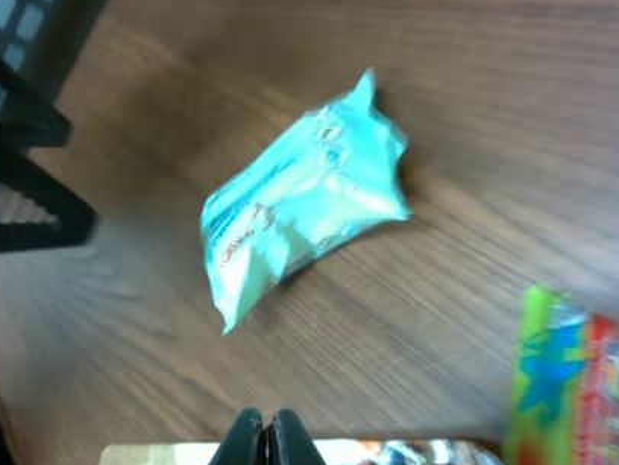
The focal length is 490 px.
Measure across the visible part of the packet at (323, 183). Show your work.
Physical size ≈ 11.2 cm
Edge pixels: (204, 259), (402, 134)
Size in the image = √((402 - 204)² + (259 - 134)²) = 234 px
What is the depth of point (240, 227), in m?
0.23
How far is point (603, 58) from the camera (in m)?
0.19
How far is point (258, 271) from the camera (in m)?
0.24
